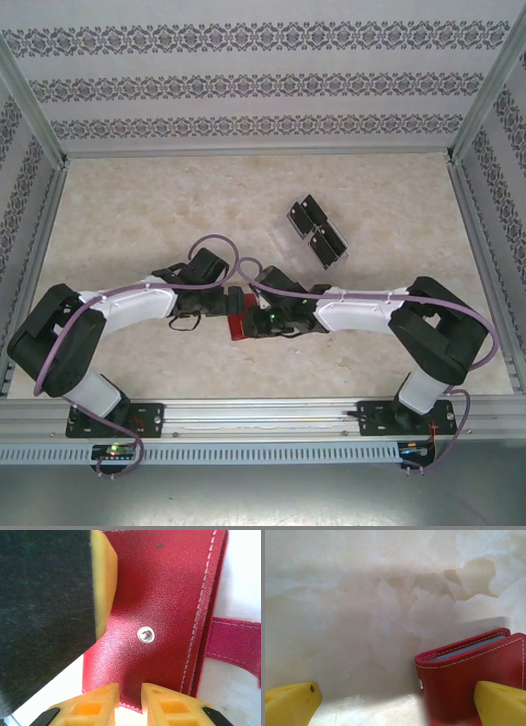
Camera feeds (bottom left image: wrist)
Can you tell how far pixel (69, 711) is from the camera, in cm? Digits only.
6.3
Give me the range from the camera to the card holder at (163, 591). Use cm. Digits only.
7.3
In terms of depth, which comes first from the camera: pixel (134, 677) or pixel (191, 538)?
pixel (191, 538)
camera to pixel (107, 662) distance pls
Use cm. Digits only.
9.5
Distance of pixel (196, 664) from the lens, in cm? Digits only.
7.7
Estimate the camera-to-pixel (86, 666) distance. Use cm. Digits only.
10.4
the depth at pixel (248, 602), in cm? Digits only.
7.2
